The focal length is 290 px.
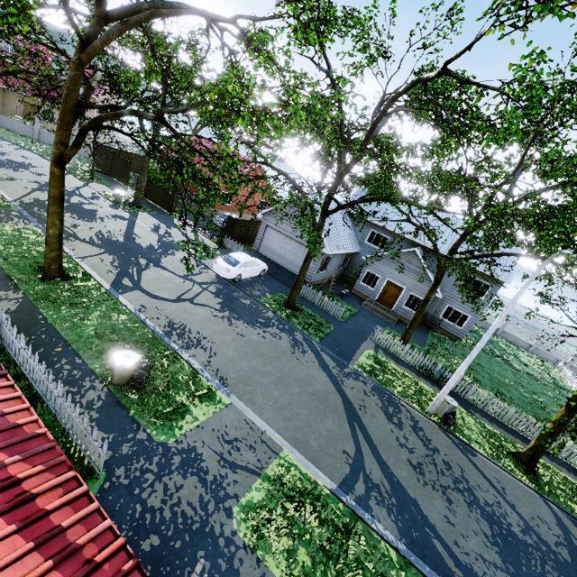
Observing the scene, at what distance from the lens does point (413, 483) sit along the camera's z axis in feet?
32.2

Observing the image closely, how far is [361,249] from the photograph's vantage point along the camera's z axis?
28109mm

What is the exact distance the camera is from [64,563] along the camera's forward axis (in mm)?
2582

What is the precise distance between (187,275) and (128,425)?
10.6m

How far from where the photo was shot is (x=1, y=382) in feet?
12.6

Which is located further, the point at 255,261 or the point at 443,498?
the point at 255,261

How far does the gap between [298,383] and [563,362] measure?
113 feet

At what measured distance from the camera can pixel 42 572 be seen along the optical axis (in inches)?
96.5

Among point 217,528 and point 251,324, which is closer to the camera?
point 217,528

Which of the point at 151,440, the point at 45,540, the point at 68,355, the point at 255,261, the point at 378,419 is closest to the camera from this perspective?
the point at 45,540

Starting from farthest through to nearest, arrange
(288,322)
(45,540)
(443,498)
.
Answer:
(288,322)
(443,498)
(45,540)

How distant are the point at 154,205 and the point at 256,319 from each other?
1857cm

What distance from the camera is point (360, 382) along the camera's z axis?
46.2ft

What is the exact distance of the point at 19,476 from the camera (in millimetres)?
2984

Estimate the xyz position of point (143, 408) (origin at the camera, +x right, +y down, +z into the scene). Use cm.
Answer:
(-418, 348, 834)

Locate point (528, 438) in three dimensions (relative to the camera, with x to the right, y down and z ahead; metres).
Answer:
(12.73, 7.96, 15.29)

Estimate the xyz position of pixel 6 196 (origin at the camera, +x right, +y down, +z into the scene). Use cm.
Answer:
(-1686, -548, 1727)

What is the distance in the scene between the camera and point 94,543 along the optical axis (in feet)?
9.23

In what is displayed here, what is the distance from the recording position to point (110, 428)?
24.5ft

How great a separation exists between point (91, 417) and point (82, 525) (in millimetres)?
5639

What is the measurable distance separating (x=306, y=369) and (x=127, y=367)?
7533 mm

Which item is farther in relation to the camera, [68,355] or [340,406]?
[340,406]

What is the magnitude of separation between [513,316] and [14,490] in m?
67.1
